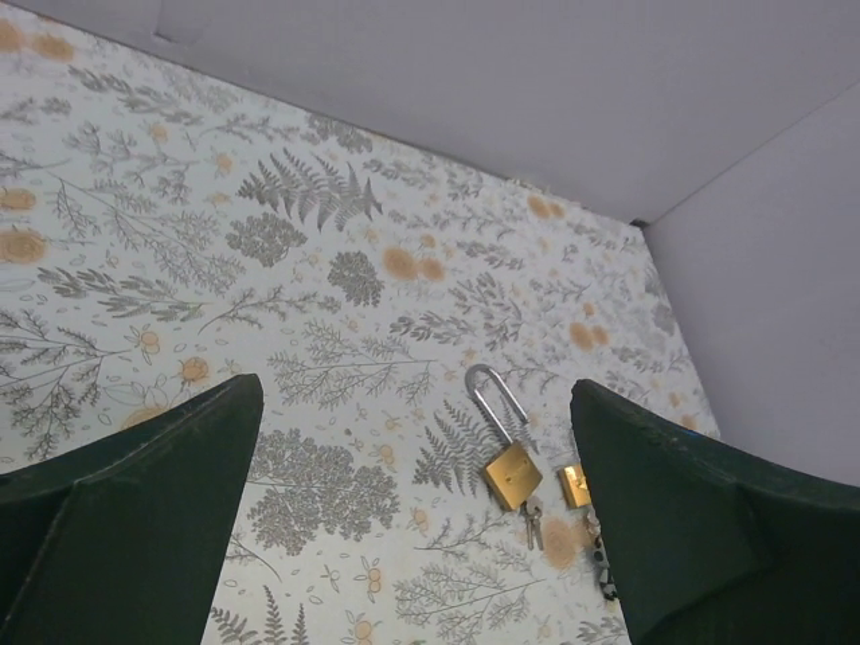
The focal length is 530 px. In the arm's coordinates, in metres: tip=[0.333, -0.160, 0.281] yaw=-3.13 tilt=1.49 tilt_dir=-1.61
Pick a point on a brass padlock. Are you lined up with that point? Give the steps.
Brass padlock: pixel (512, 473)
Going straight down, the gripper lands at: (190, 548)
Offset right in the image ≈ 0.258 m
Offset up in the image ≈ 0.092 m
Image right, in the arm's axes = (cos(yaw), sin(yaw)) = (cos(-3.13), sin(-3.13)) = (-1.000, -0.012)
Image up, in the arm's axes = (-sin(yaw), cos(yaw)) = (0.012, -1.000)
Move = offset right * image right + offset up * image up = 0.258 * (-1.000, -0.012) + 0.092 * (0.012, -1.000) = (-0.257, -0.095) m
New position = tip + move = (0.333, -0.160) + (-0.257, -0.095) = (0.076, -0.255) m
Length of the move = sqrt((-0.257)^2 + (-0.095)^2) = 0.274 m
Lined up (within 0.02 m)? 0.274 >= 0.02, so no
